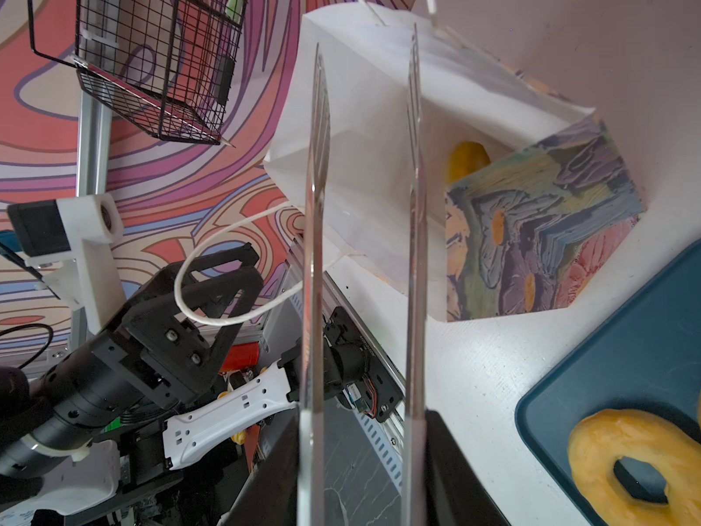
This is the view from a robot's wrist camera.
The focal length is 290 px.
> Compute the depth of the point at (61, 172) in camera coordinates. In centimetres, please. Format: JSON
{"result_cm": 41.5}
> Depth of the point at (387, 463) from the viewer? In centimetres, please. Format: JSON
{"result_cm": 48.1}
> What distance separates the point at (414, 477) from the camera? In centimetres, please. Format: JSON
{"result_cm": 7.2}
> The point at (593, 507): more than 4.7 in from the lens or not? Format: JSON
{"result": true}
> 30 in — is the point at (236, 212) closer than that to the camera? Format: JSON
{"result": true}
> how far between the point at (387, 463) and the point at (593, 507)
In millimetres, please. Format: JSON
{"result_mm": 289}
